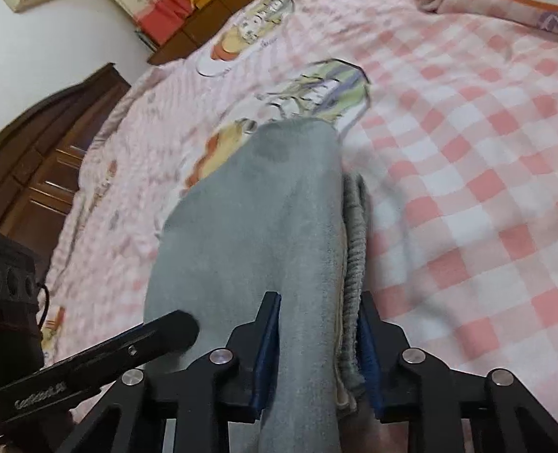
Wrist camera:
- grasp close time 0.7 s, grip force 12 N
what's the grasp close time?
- The grasp close time is 0.7 s.
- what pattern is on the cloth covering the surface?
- pink and white checks
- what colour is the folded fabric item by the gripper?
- It's grey with a slight green-blue tint.
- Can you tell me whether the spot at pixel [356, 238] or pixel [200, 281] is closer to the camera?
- the spot at pixel [356, 238]
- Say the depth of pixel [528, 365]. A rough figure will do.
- 71mm
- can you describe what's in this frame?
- A folded grey fabric item sits at the black gripper fingers, on a pink and white patterned cloth with some wood visible at the left.
